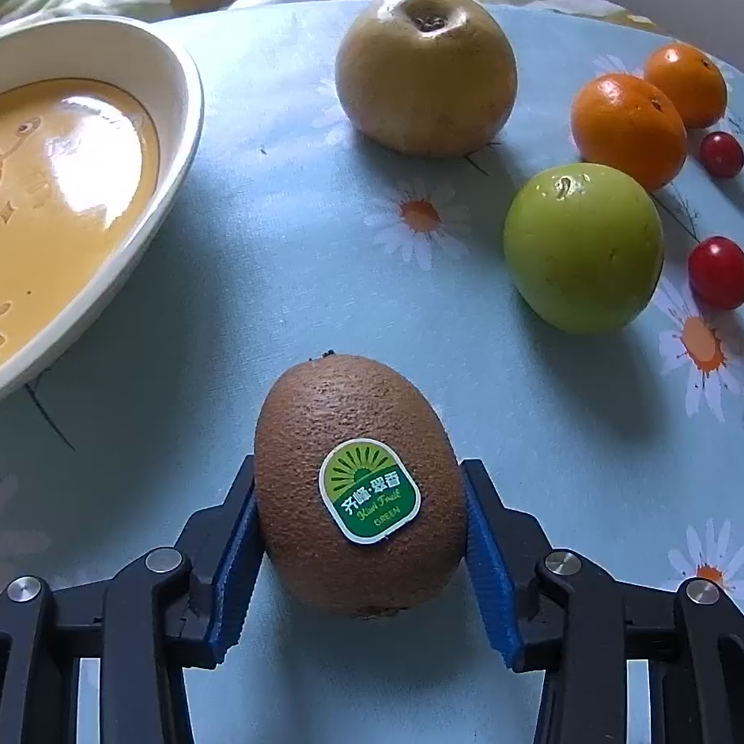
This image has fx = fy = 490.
Suppose a caption reads 'the green apple appears on the right side of the brown pear'. Is the caption in error?
=> No
For someone facing the camera, would it be right to tell them the green apple is on their right compared to the brown pear?
=> No
